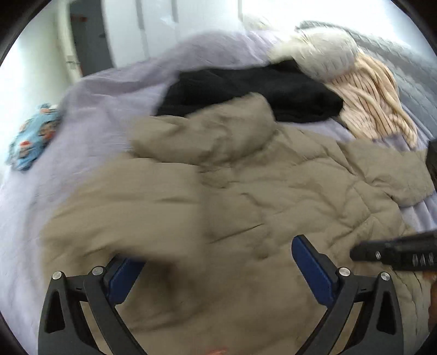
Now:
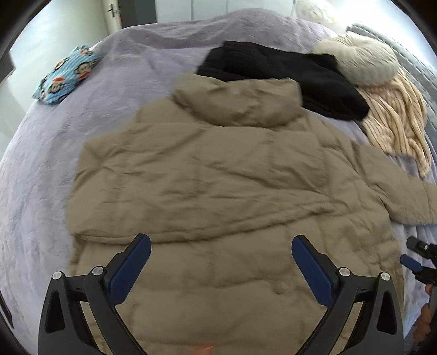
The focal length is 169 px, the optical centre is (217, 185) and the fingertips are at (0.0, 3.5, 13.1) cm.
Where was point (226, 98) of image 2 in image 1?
[188, 138]
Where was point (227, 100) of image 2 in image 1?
[189, 140]
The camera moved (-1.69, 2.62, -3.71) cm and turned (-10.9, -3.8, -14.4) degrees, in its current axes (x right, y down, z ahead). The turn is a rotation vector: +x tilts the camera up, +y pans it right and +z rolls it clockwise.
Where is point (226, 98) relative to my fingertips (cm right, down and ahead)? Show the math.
In image 1: (188, 138)
Lens distortion: too large to triangulate
Depth: about 24.4 cm
Right of the camera: about 1.4 cm
Down from the camera: about -13.9 cm
From the fingertips = (right, down, depth) - fingertips = (1.4, -13.9, 24.4) - (0.0, 3.5, 13.1) = (1.4, -17.4, 11.3) cm
Between the fingers? no
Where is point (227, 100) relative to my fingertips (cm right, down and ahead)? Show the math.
In image 1: (189, 140)
Lens distortion: too large to triangulate
Depth: about 24.4 cm
Right of the camera: about 1.5 cm
Down from the camera: about -13.6 cm
From the fingertips = (right, down, depth) - fingertips = (1.5, -13.6, 24.4) - (0.0, 3.5, 13.1) = (1.5, -17.1, 11.3) cm
Between the fingers? no
